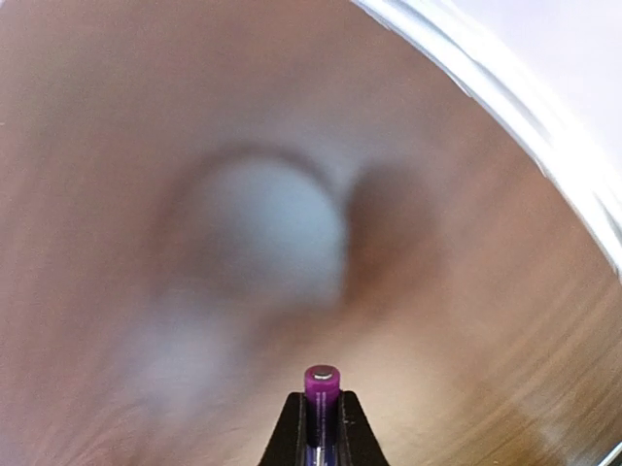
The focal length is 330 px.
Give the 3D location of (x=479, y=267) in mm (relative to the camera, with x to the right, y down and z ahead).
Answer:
(79, 17, 145)

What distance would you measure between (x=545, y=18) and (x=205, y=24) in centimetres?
19.6

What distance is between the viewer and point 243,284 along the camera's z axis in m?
0.16

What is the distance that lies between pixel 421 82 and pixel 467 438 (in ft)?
0.64

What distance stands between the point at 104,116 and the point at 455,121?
19.5 cm

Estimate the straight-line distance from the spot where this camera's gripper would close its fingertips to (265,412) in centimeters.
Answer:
8.4

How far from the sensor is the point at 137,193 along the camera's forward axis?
16.0 cm

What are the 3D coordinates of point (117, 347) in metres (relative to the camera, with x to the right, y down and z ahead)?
(-0.120, 0.070, 0.167)

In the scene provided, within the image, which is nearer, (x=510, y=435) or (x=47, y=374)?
(x=510, y=435)

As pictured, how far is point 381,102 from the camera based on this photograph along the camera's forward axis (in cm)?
14.6

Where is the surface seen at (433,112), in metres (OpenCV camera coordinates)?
(0.056, -0.057, 0.143)

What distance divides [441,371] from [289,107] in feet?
0.50

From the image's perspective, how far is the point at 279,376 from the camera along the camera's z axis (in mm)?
157

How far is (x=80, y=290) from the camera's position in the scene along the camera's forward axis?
168 mm

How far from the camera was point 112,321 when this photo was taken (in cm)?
16.6

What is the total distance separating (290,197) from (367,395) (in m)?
0.11

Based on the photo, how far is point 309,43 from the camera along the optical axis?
147mm

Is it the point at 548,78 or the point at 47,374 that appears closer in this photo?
the point at 548,78

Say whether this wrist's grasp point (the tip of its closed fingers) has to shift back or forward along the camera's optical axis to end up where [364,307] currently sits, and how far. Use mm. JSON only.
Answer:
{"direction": "forward", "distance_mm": 59}

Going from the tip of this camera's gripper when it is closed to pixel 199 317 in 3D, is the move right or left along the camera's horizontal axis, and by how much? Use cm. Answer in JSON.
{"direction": "left", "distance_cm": 6.2}

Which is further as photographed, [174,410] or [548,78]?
[174,410]

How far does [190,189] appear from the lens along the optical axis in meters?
0.16

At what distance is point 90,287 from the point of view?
16.7 cm

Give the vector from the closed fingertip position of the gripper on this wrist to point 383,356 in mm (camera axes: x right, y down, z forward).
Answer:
(31, 7, 59)

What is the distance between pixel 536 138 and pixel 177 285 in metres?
0.20
